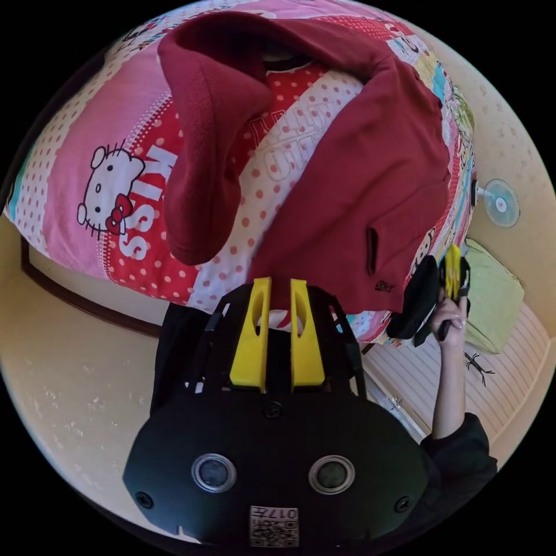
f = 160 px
1. Looking at this photo, what's the depth of the surface at column 160, row 192?
A. 0.05 m B. 0.03 m C. 0.11 m
C
2. Tell me how far it is between the surface at column 417, row 249 and the surface at column 335, row 168.
A. 0.68 m B. 0.43 m
B
3. Work out how far the surface at column 326, row 186 is from the camera's viewpoint.
A. 0.79 m B. 0.37 m C. 0.08 m D. 0.17 m
D
4. What's the depth to the surface at column 417, row 249?
A. 0.26 m B. 0.39 m C. 0.58 m D. 0.86 m
B
